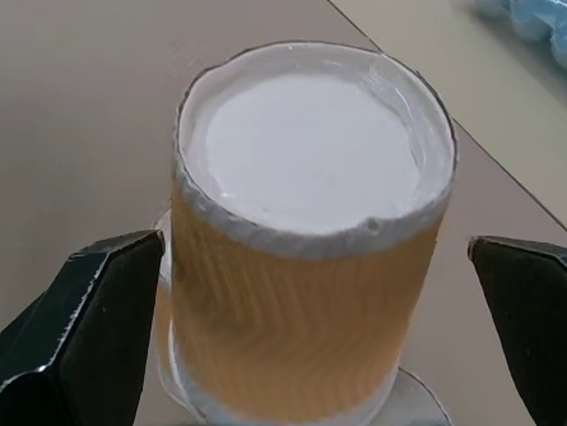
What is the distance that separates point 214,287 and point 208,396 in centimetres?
3.1

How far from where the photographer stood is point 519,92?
1.260 feet

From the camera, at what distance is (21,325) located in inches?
2.44

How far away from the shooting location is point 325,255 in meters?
0.08

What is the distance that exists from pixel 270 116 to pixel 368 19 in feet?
1.25

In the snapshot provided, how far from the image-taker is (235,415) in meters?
0.11

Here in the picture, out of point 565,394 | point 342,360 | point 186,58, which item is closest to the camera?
point 565,394

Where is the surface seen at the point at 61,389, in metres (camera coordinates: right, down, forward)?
(-0.026, 0.020, 0.057)

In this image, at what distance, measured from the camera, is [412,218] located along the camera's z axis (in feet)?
0.28

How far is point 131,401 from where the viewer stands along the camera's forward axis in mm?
75

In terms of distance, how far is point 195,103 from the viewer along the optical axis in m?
0.10

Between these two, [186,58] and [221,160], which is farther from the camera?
[186,58]

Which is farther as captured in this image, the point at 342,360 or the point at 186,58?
the point at 186,58

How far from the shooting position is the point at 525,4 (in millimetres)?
400

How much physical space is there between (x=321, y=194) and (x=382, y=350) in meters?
0.04

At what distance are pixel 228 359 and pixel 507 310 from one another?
0.05 m

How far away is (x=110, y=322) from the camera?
6.9cm

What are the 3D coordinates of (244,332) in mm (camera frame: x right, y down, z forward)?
(-7, 22, 92)

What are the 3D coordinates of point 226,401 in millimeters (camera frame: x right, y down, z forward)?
(-12, 40, 105)

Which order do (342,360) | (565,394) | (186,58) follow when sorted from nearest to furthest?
(565,394)
(342,360)
(186,58)

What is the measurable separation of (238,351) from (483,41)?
1.372 feet

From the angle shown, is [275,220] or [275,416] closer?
[275,220]

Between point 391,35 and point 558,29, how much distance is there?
0.415 ft
